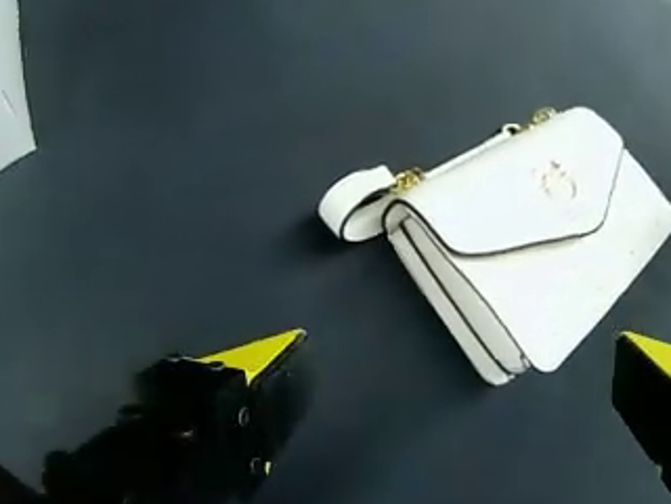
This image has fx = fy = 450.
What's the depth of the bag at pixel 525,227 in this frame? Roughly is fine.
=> 25 cm.
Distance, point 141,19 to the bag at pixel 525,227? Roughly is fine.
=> 34 cm.
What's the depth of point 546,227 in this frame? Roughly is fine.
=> 25 cm.
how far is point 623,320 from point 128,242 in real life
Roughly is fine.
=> 38 cm.
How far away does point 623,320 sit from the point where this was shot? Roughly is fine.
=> 31 cm.
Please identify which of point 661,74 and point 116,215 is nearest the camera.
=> Point 116,215.
